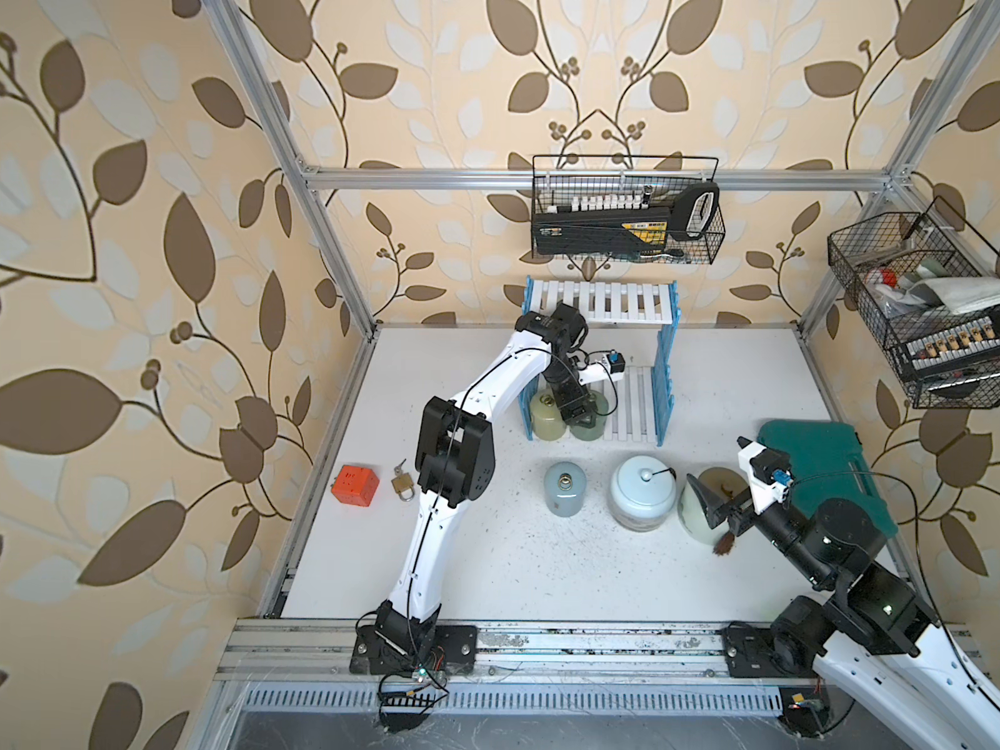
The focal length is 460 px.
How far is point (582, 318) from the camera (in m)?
0.834
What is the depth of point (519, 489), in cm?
94.4
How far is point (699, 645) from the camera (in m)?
0.762
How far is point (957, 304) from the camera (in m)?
0.636
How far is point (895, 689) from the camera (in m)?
0.581
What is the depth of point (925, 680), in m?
0.488
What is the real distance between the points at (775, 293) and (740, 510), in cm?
76.6
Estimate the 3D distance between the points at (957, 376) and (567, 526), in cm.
69.6
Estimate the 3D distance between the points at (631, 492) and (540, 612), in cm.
26.1
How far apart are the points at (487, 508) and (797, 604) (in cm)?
55.6
